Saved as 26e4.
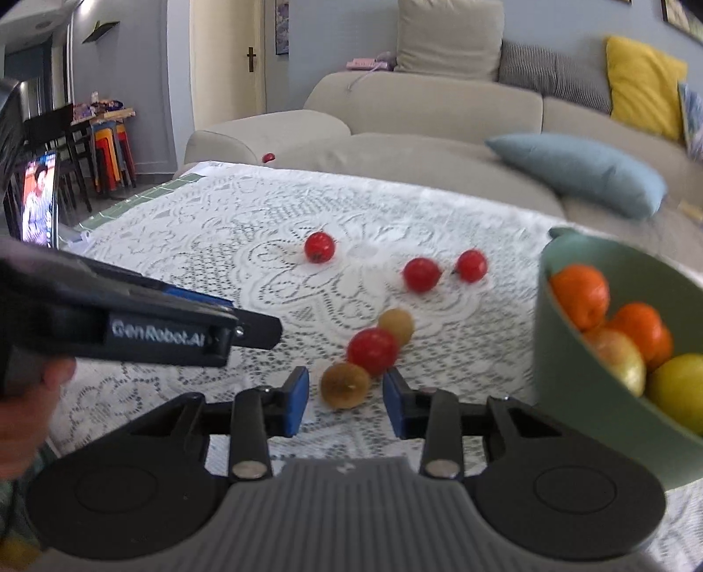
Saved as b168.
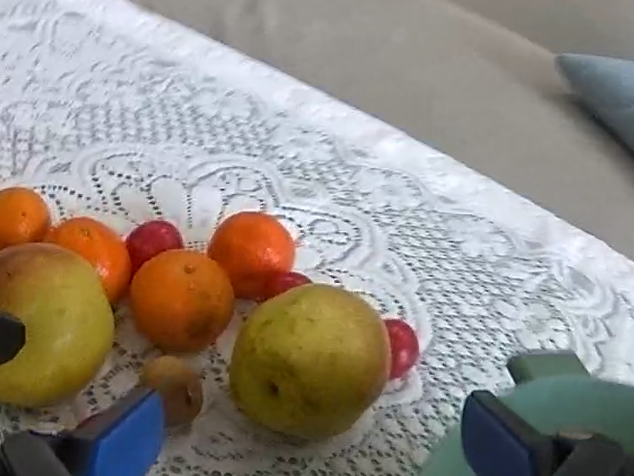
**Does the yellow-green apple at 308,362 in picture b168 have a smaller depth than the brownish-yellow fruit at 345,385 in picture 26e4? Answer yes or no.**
No

